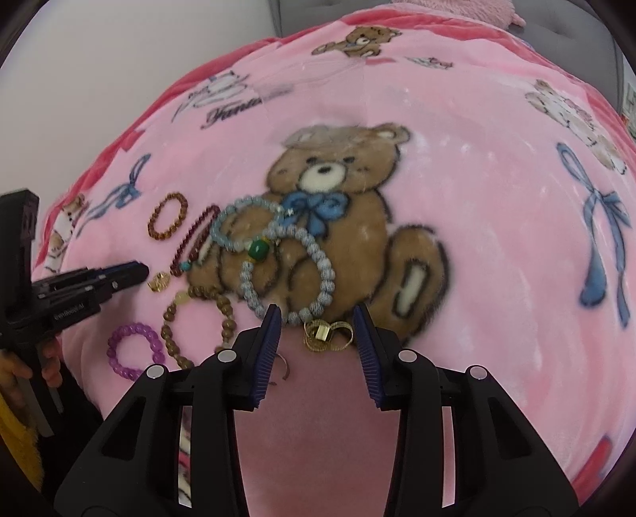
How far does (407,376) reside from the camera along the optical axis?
6.6 cm

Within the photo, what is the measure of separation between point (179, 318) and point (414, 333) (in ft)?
0.52

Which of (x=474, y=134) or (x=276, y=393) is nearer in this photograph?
(x=276, y=393)

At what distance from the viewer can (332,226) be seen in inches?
6.52

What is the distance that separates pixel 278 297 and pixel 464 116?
0.26 meters

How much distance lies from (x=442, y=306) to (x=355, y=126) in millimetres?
205

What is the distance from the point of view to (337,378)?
0.375 ft

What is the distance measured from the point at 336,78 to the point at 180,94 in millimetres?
519

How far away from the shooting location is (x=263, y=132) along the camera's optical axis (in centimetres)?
27.6

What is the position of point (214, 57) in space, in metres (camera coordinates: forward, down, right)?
(0.724, -0.820, -0.427)

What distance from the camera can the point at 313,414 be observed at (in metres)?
0.10

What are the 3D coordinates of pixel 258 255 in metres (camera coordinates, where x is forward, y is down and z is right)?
(0.163, 0.002, -0.038)

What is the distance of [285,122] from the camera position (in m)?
0.28

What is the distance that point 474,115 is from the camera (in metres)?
0.20

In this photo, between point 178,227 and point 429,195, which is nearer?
point 429,195

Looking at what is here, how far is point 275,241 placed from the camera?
171 mm

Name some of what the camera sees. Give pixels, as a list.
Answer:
- thin silver ring (283, 364)
